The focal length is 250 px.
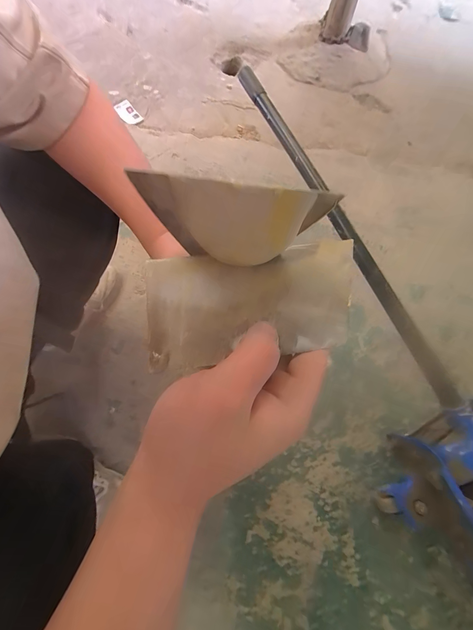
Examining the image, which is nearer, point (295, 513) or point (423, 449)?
point (423, 449)

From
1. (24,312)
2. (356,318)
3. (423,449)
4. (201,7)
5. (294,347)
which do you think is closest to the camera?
(294,347)

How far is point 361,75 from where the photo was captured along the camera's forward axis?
1173 millimetres

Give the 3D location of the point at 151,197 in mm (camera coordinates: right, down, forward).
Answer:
(-40, -56, 120)

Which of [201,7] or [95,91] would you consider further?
[201,7]

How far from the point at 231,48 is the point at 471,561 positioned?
2072 mm

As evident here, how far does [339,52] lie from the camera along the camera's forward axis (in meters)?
1.166

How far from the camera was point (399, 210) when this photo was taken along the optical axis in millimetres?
831

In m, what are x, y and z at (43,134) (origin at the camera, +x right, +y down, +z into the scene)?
(-0.206, -0.195, 0.272)

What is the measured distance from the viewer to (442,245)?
746mm

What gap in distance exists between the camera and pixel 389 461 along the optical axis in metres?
0.571

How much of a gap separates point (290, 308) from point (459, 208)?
1.005m

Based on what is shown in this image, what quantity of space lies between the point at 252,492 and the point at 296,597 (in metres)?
0.192

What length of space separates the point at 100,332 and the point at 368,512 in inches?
30.97

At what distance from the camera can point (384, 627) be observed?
0.492 metres

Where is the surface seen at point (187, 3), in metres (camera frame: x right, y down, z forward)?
(-0.274, -1.758, 1.358)

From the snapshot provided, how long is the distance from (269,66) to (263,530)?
1.885 metres

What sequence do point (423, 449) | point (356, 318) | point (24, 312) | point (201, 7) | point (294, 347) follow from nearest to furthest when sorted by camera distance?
point (294, 347) → point (24, 312) → point (423, 449) → point (356, 318) → point (201, 7)

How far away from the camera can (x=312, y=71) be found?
118.3 cm

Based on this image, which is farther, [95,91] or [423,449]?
[423,449]

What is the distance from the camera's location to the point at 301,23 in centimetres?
132.0

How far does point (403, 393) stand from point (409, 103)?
129.6 cm

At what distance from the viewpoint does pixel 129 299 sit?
0.751 meters
